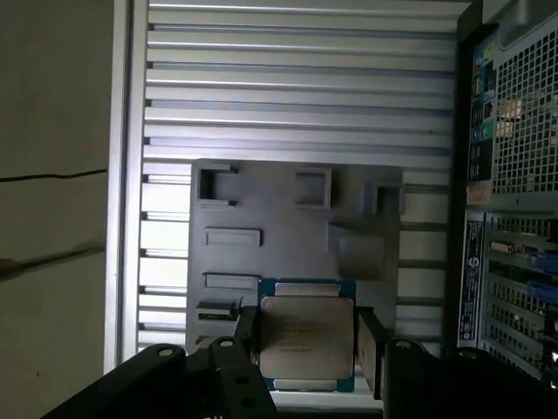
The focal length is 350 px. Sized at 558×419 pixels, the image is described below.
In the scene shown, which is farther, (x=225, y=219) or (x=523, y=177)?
(x=225, y=219)

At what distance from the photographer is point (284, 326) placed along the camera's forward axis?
6.13 inches

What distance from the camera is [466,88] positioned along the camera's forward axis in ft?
1.100

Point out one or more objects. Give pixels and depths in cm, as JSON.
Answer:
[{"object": "case wall", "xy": [506, 174], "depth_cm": 28.0}, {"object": "tray", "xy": [280, 218], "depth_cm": 35.6}, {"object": "cpu", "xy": [306, 335], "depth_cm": 15.6}]

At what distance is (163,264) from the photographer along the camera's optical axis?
0.367 m

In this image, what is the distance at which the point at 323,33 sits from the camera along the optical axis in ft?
1.171

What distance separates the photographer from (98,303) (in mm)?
1198

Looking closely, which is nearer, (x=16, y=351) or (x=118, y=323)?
(x=118, y=323)

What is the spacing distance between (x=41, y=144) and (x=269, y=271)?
3.991ft

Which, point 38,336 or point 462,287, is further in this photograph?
point 38,336

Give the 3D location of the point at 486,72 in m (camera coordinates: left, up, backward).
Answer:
(-0.190, 0.129, -0.312)

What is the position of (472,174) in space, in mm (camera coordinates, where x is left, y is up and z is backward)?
(-186, 38, -329)

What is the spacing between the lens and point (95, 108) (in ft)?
3.897

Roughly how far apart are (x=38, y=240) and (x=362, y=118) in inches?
50.19

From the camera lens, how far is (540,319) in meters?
0.255

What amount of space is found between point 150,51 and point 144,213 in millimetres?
171

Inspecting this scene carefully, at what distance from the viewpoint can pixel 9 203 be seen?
1.203 meters

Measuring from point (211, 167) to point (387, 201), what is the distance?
17.4 cm
